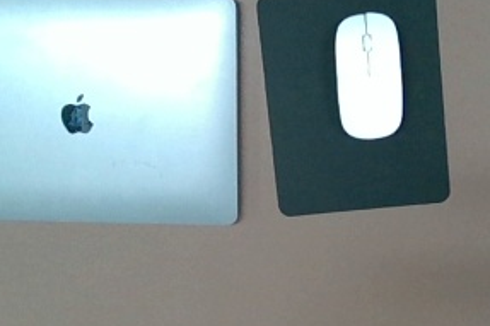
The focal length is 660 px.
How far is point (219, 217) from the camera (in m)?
0.64
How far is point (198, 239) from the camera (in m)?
0.65
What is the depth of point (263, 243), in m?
0.65
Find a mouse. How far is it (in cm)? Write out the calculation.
Position in the image: (367, 38)
Opposite edges: (366, 12), (372, 138)
Size in the image = sqrt((372 - 366)^2 + (138 - 12)^2) = 126 px
Actual size ≈ 11.4 cm
Distance from the camera = focal length * actual size / size in the image = 660 * 11.4 / 126 = 59.7 cm
